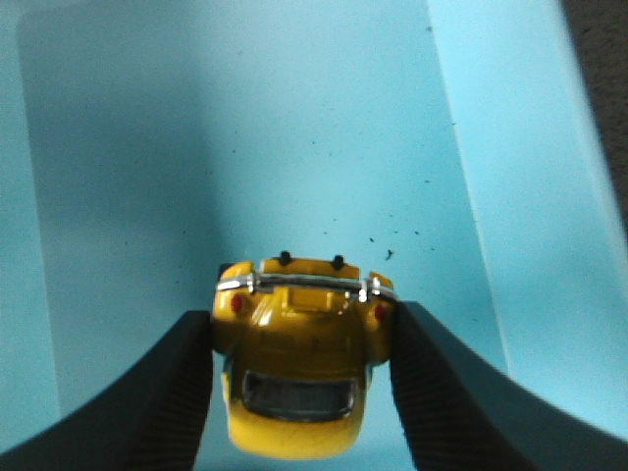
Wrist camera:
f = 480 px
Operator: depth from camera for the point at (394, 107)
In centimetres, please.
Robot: 24.9 centimetres or so.
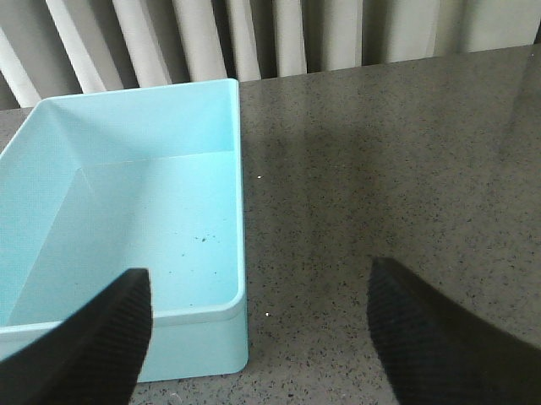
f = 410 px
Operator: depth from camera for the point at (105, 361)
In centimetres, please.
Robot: 8.2 centimetres or so.
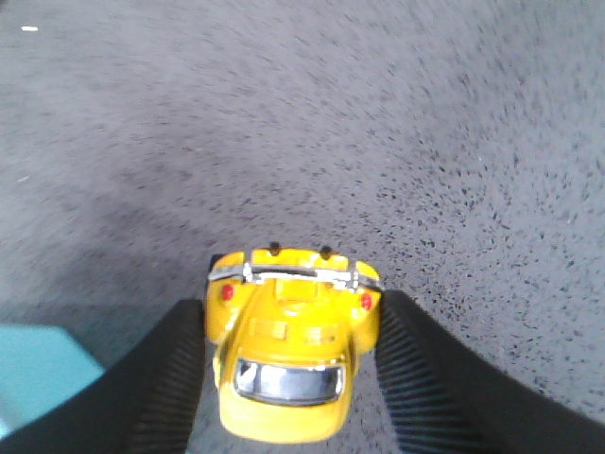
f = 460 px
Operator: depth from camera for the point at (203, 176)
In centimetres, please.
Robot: 30.3 centimetres or so.
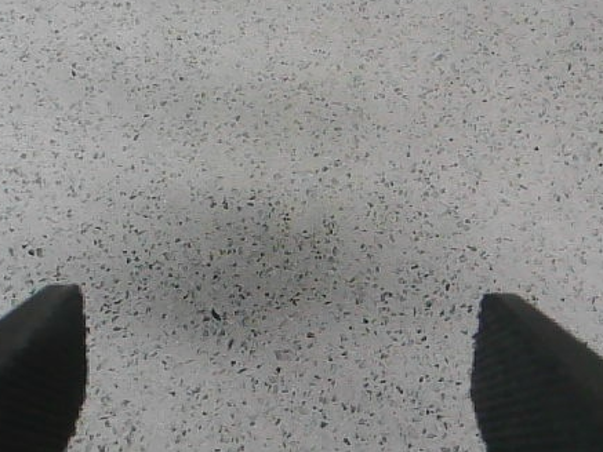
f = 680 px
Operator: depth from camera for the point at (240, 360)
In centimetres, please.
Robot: 28.0 centimetres or so.
